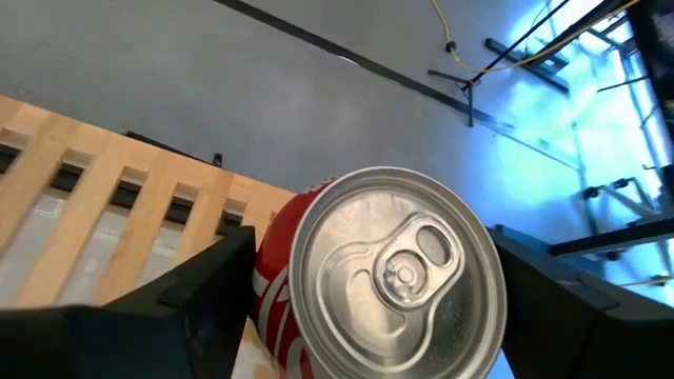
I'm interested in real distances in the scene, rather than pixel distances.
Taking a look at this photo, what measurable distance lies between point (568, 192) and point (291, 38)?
1.809 m

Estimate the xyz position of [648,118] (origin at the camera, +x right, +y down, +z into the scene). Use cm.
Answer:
(246.2, -56.3, 269.1)

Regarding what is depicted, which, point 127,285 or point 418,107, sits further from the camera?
point 418,107

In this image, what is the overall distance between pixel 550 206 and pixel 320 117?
1397 mm

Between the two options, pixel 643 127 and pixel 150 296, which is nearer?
pixel 150 296

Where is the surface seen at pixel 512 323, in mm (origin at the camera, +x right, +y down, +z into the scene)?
(43, 33, 83)

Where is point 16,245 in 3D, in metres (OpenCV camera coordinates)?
(-0.142, 0.025, 0.151)

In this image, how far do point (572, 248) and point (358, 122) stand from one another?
1251 mm

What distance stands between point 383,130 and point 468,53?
3.191 feet

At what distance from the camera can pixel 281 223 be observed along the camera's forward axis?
0.293ft

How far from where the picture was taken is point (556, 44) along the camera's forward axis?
84.81 inches

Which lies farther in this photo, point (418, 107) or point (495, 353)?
point (418, 107)

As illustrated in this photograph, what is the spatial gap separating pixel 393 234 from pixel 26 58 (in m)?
1.556

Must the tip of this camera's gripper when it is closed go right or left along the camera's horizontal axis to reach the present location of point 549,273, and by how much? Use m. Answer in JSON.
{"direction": "right", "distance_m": 0.034}

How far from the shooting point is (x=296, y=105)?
149.9 centimetres

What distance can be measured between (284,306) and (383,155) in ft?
5.056

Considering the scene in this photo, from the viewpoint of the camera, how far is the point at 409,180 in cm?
9.2

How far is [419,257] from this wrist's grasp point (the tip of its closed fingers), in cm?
2.6

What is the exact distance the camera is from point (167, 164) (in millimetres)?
187

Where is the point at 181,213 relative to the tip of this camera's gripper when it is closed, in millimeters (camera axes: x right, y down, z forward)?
(-94, -6, 75)

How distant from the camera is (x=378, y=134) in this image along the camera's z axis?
162.3cm

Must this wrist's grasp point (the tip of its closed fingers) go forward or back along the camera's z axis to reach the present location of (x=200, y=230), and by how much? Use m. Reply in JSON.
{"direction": "forward", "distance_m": 0.072}

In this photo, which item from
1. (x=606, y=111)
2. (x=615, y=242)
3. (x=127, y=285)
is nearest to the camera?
(x=127, y=285)

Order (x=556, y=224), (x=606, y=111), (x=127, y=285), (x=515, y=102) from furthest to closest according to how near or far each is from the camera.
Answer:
(x=606, y=111) → (x=515, y=102) → (x=556, y=224) → (x=127, y=285)

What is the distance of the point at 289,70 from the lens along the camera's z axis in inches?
61.23

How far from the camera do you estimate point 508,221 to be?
174.7 centimetres

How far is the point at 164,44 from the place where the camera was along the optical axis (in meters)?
1.358
